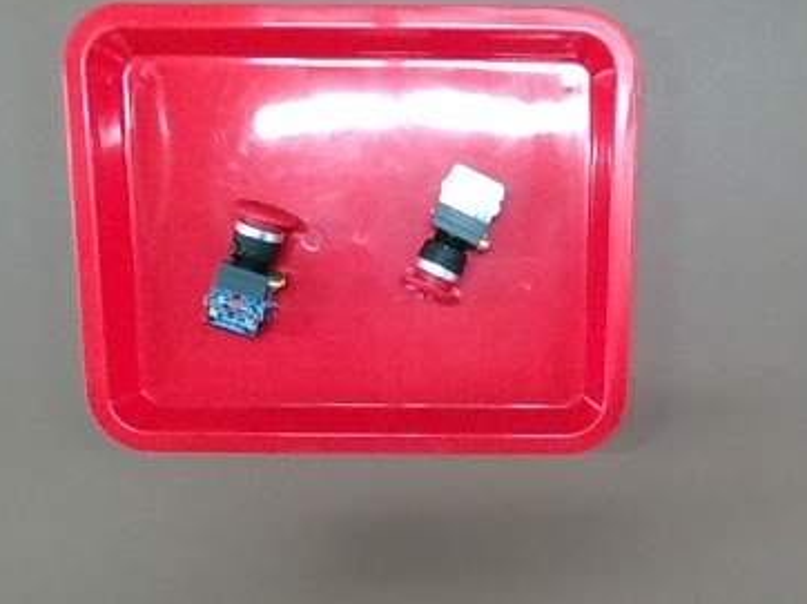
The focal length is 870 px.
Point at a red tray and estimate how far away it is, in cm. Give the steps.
Pixel: (331, 112)
Edges: (76, 228), (632, 228)
Size in the image = 632 − 76 = 556 px
Physical size ≈ 32.9 cm
Depth = focal length × physical size ÷ size in the image = 870 × 32.9 ÷ 556 = 51.5 cm
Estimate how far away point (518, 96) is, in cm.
52.5
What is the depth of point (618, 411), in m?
0.532
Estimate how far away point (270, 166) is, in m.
0.531
